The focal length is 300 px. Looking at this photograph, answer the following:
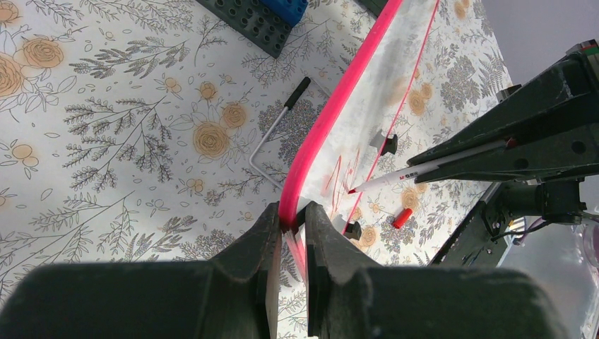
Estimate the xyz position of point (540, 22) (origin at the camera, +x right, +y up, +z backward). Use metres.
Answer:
(0.551, 0.347, -0.692)

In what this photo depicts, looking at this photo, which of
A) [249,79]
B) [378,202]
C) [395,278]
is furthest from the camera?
[378,202]

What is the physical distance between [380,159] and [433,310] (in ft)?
1.469

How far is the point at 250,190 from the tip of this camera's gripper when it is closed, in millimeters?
207

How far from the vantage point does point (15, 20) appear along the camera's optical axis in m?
0.255

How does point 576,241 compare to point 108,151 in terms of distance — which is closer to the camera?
point 108,151

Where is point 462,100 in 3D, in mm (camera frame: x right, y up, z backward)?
(323, 144, -603)

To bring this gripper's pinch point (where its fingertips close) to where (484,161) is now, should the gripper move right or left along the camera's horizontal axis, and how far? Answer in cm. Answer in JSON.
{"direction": "right", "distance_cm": 12.9}

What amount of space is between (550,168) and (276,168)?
261mm

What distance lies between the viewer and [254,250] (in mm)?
85

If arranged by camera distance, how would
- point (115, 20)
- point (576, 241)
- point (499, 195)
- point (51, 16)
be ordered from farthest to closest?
point (576, 241), point (499, 195), point (115, 20), point (51, 16)

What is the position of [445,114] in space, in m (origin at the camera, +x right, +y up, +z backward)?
(0.271, 0.110, -0.567)

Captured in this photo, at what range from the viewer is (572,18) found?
0.653 m

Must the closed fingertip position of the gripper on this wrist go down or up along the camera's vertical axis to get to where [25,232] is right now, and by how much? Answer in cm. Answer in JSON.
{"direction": "down", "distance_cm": 3.0}

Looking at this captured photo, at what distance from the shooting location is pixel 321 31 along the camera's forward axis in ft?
1.407

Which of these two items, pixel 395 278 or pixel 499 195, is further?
pixel 499 195

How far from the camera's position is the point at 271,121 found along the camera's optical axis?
1.221 feet

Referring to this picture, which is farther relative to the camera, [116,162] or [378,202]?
[378,202]

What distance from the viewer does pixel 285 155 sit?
14.87 inches

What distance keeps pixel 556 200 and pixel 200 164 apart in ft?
1.993

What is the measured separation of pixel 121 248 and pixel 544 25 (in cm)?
92.8

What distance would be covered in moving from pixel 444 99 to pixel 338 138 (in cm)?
50.1

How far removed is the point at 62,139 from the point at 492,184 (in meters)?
0.717

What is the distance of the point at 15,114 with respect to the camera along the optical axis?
0.248 m

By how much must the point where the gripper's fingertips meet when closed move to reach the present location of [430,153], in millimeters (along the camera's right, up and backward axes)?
(105, 34, -90)

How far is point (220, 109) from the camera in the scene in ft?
1.116

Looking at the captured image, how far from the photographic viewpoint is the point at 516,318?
0.099 ft
